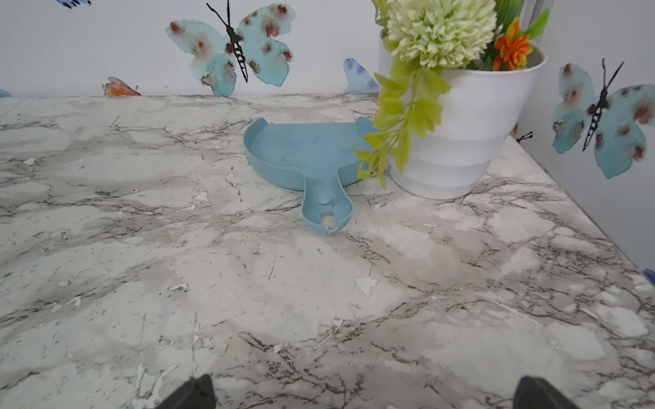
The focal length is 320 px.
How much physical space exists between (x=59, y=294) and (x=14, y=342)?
31mm

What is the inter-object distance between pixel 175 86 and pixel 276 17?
6.16 inches

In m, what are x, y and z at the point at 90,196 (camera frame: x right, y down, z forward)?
(-0.202, -0.006, 0.298)

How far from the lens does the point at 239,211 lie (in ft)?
0.93

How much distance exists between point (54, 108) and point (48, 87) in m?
0.04

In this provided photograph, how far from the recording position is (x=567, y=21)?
0.37m

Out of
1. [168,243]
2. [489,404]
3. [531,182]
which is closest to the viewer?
[489,404]

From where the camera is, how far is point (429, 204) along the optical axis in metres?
0.29

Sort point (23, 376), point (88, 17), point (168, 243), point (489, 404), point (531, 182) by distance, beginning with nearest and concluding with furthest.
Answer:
point (489, 404), point (23, 376), point (168, 243), point (531, 182), point (88, 17)

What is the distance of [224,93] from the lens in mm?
454

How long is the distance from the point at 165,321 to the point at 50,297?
0.260 feet

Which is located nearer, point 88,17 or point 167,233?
point 167,233

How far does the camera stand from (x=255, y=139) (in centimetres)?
36.0

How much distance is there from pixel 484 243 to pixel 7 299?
0.33 meters

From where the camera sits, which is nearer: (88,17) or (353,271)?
(353,271)

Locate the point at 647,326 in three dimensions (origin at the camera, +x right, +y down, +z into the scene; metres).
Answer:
(0.211, 0.075, 0.193)

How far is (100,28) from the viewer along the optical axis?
405 millimetres

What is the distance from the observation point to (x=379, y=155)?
0.18 m

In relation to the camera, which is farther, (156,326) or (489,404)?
(156,326)

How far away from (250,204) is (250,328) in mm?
114

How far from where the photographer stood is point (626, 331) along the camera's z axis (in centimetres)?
19.2

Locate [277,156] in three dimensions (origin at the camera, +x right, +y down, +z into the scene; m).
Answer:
(-0.049, -0.045, 0.338)

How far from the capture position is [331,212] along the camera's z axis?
0.25m
